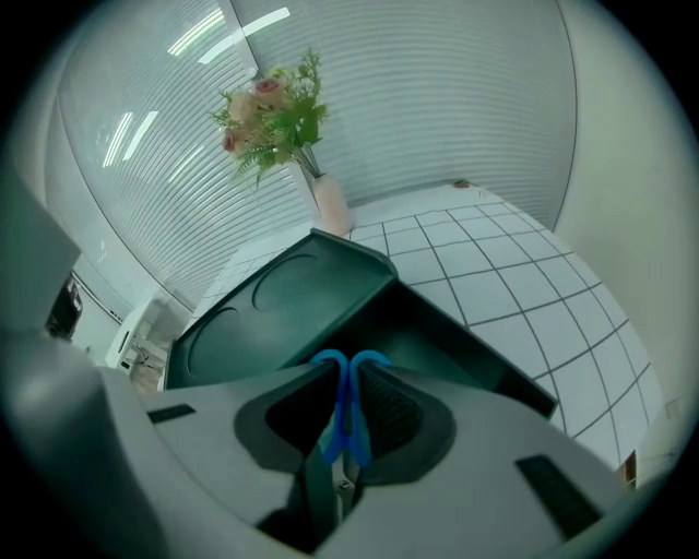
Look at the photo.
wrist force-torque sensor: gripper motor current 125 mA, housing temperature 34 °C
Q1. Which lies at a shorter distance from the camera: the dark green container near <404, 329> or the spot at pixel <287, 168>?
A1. the dark green container near <404, 329>

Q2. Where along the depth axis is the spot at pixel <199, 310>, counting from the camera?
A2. around 32.9 centimeters

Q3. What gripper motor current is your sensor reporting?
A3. 125 mA

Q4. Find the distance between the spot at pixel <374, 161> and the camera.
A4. around 39.4 centimeters

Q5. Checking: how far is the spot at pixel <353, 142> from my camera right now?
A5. around 36.0 centimeters

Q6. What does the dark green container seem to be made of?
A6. It seems to be made of plastic.

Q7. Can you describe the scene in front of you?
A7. I'm looking at a table with a white surface marked by a dark grid, with a dark green container on it and a vase of artificial-looking flowers behind. My gripper is in the foreground with something that has blue handles between its jaws. Beyond the table are glass panels with closed horizontal blinds, reflecting the ceiling lights.

